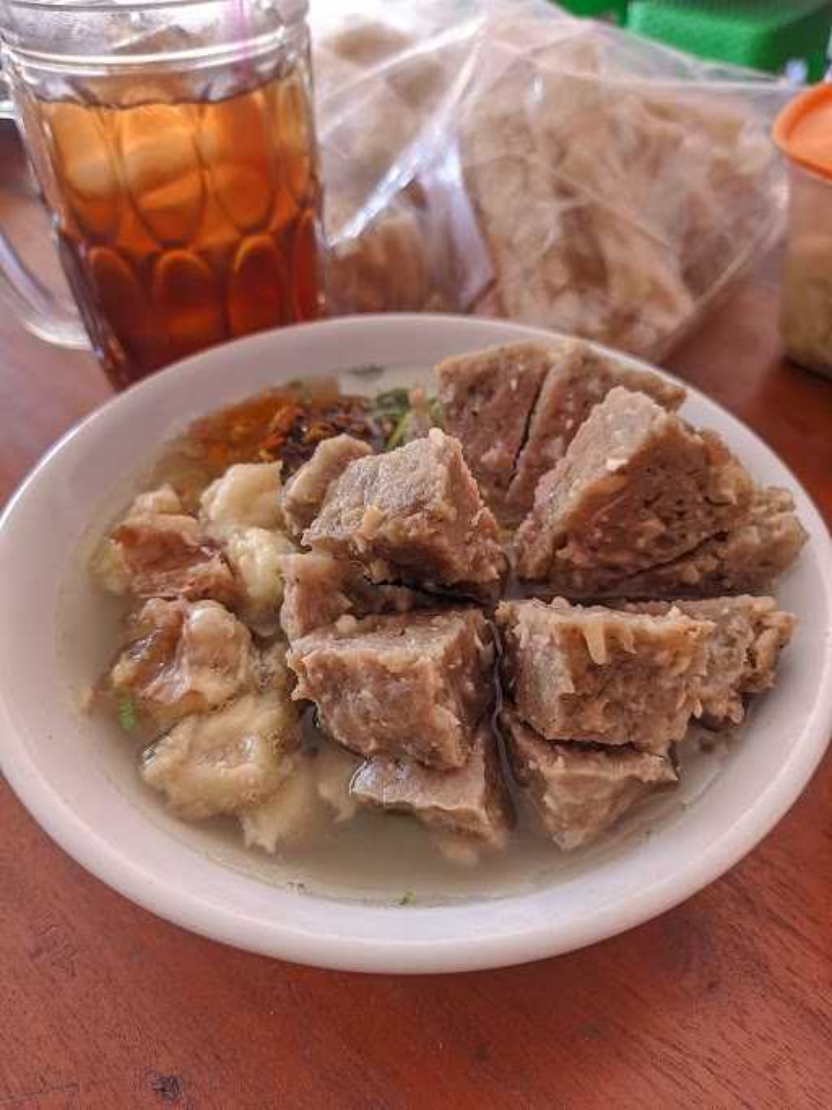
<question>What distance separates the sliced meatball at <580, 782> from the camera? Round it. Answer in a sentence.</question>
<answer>From the viewpoint of this photo, the sliced meatball at <580, 782> is 12 inches away.</answer>
